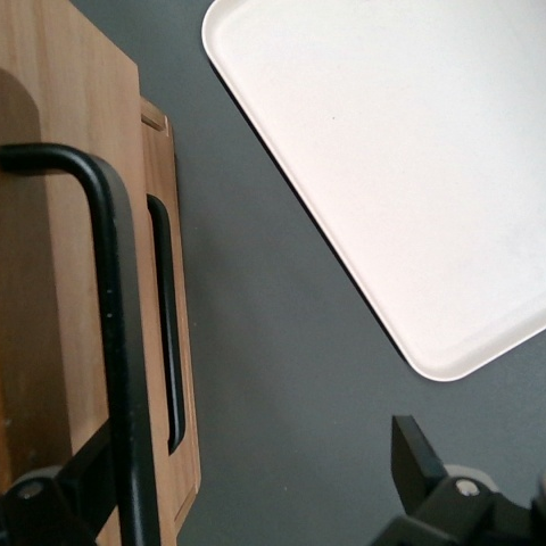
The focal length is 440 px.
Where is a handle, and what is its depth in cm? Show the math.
Pixel: (159, 215)
Edges: (157, 198), (178, 443)
Apparent size = sqrt((178 - 157)^2 + (443 - 198)^2) = 246 px
Physical size: about 15.1 cm
Distance from the camera = focal length * physical size / apparent size = 440 * 15.1 / 246 = 27.0 cm
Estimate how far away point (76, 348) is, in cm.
15.9
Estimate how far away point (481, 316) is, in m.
0.375
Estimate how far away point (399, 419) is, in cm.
13.4
